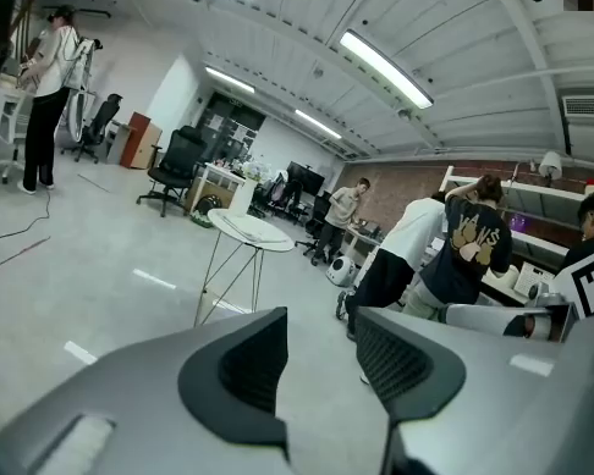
<question>Where along the depth axis is the spot at (366, 268), counting from the camera?</question>
<answer>2.54 metres</answer>
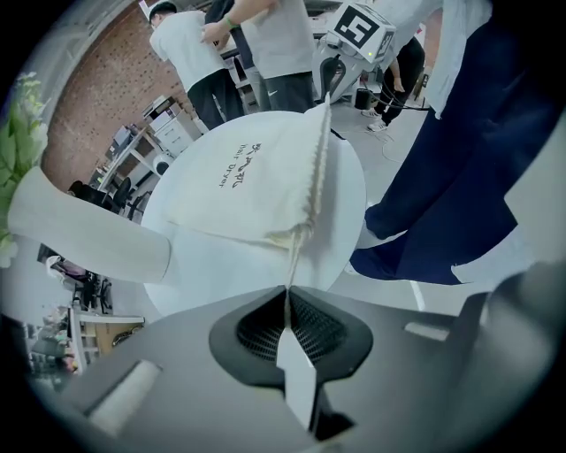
<question>Where along the depth axis is the spot at (340, 153), counting from the camera?</question>
<answer>0.19 metres</answer>
